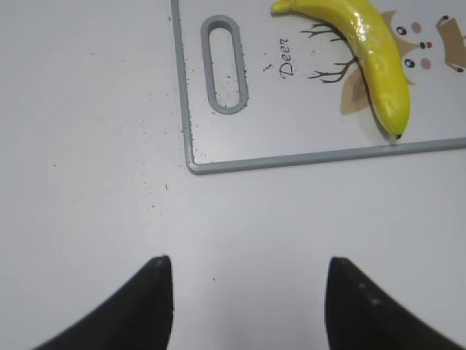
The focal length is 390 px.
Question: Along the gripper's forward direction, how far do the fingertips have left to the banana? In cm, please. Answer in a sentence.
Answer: In the gripper's forward direction, the gap from the tips to the banana measures 31.3 centimetres.

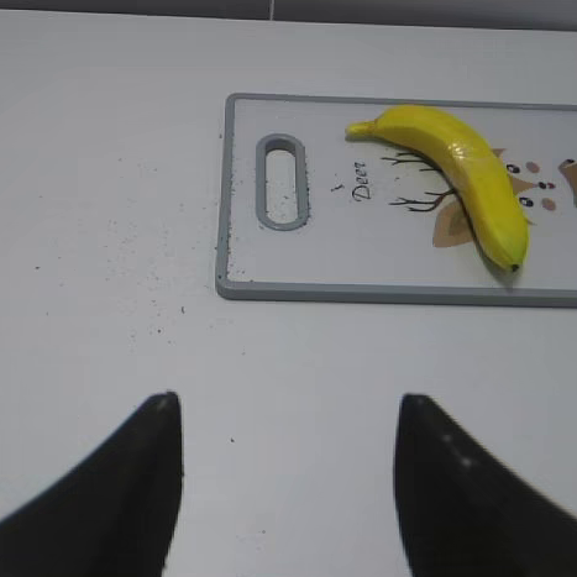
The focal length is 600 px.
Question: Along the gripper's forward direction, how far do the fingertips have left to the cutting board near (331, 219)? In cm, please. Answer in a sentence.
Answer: In the gripper's forward direction, the gap from the tips to the cutting board measures 34.4 centimetres.

